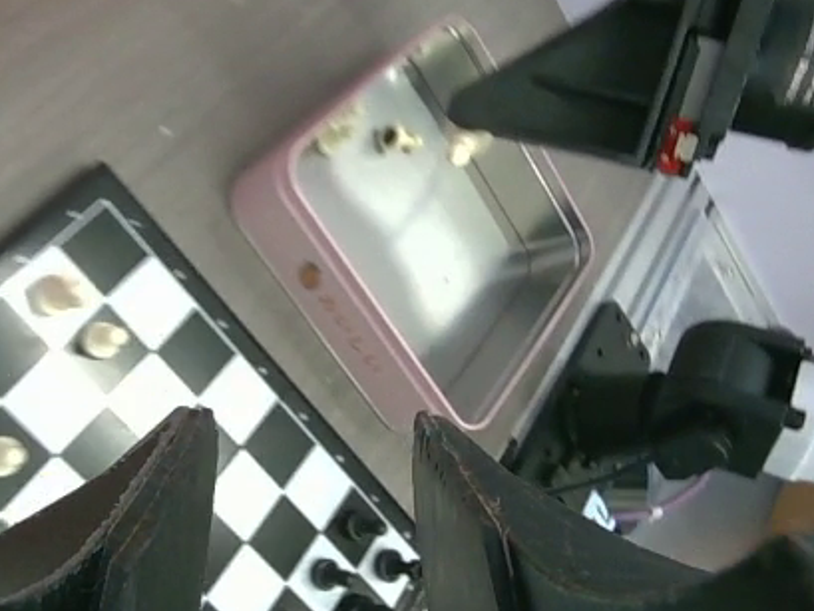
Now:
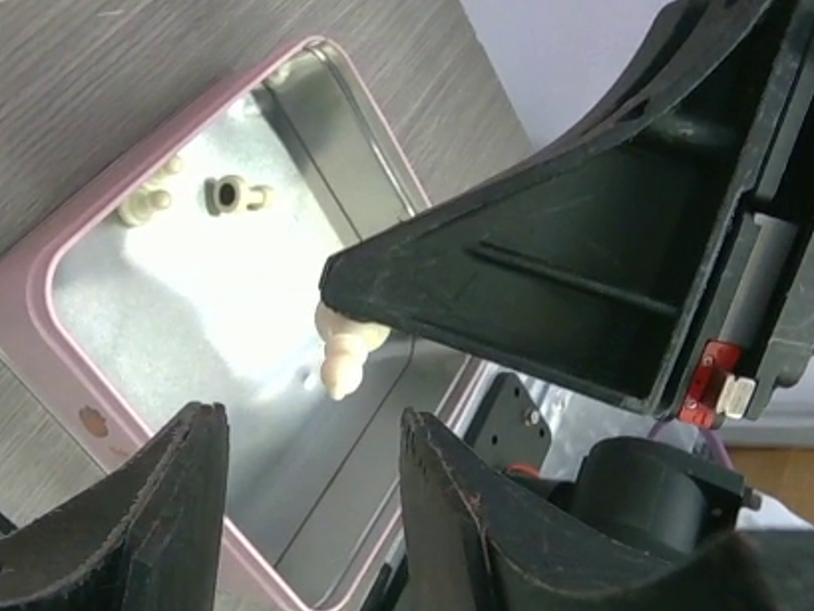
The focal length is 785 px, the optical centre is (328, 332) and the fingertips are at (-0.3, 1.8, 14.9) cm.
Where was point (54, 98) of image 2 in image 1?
[273, 67]
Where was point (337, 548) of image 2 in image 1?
[480, 392]
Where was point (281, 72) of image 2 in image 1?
[424, 50]
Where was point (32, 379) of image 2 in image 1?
[266, 249]
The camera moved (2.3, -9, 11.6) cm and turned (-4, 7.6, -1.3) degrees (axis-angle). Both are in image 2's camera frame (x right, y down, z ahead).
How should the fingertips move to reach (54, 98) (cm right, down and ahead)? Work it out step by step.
Same point in image 1: (273, 67)
Lens distortion: small
With the camera's turn undone = (273, 67) rotated by (4, -7.6, 1.3) degrees = (171, -4)
Disparity in x = 171 - 54 = 117 px
Pixels from centre = 171 - 328 = -157 px
Depth = (focal length * move right - pixels from centre * move ahead) / disparity = (785 * 2.3 - (-157) * 11.6) / 117 = (1805.5 - (-1821.2)) / 117 = 3626.7 / 117 = 31.0 cm
Right of the camera = (x - centre x) * depth / focal length = (54 - 328) * 31.0 / 785 = -10.8 cm
Down from the camera = (y - centre y) * depth / focal length = (98 - 332) * 31.0 / 785 = -9.2 cm
From the fingertips = (right, down, depth) - fingertips = (-10.8, -9.2, 31.0) - (-0.3, 1.8, 14.9) = (-10.5, -11.0, 16.1) cm
Would closing now pinch that exact spot? no
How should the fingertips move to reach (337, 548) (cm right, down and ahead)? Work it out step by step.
Same point in image 1: (480, 392)
Lens distortion: small
With the camera's turn undone = (480, 392) rotated by (4, -7.6, 1.3) degrees = (373, 339)
Disparity in y = 339 - 548 = -209 px
Pixels from centre = 339 - 332 = 7 px
Depth = (focal length * move down - pixels from centre * move ahead) / disparity = (785 * (-9) - 7 * 11.6) / (-209) = (-7065 - 81.2) / (-209) = -7146.2 / (-209) = 34.2 cm
Right of the camera = (x - centre x) * depth / focal length = (337 - 328) * 34.2 / 785 = 0.4 cm
Down from the camera = (y - centre y) * depth / focal length = (548 - 332) * 34.2 / 785 = 9.4 cm
From the fingertips = (right, down, depth) - fingertips = (0.4, 9.4, 34.2) - (-0.3, 1.8, 14.9) = (0.7, 7.6, 19.3) cm
Would closing now pinch that exact spot? no
